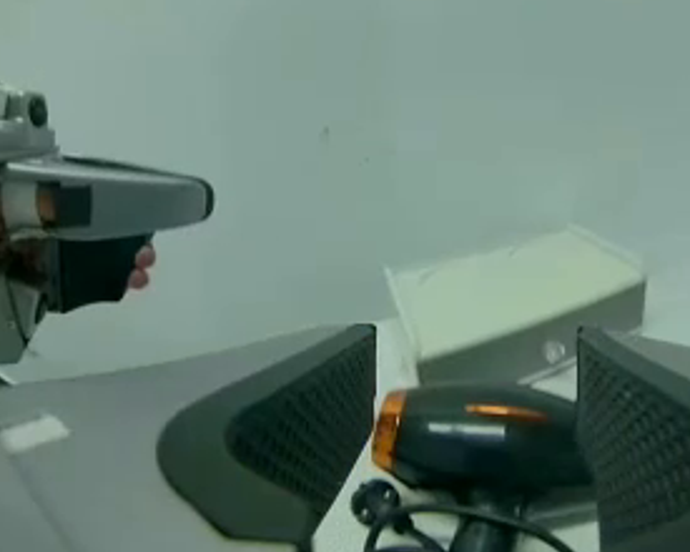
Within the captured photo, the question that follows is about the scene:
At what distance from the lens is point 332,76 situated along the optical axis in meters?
0.44

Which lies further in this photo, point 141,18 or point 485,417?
point 141,18

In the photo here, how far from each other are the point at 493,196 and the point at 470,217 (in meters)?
0.04

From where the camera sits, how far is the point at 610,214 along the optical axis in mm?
390

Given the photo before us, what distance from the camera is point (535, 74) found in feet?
1.13

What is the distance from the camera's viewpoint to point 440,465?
23.5 centimetres

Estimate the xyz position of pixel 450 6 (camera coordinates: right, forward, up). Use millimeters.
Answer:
(103, 343, 300)

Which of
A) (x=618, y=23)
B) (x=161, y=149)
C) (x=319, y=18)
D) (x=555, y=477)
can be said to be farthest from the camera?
(x=161, y=149)

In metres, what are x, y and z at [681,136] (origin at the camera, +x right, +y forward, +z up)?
(0.392, 0.309, 0.144)

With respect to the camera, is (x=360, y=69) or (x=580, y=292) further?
(x=360, y=69)

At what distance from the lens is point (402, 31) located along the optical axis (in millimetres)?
378

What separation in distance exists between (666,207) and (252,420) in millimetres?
508

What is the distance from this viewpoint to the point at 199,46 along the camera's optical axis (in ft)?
1.59

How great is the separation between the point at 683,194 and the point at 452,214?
0.31 metres

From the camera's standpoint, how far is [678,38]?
254 millimetres

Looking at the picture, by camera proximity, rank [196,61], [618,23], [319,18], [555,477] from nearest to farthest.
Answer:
[555,477], [618,23], [319,18], [196,61]

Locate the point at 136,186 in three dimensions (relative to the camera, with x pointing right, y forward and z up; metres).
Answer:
(-0.109, 0.196, 0.039)

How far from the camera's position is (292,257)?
585mm

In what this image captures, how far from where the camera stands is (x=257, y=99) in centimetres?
48.8

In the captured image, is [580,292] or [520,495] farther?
[580,292]

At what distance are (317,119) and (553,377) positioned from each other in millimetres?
407

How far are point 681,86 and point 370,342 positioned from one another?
1.525 feet

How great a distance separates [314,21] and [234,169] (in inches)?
9.34
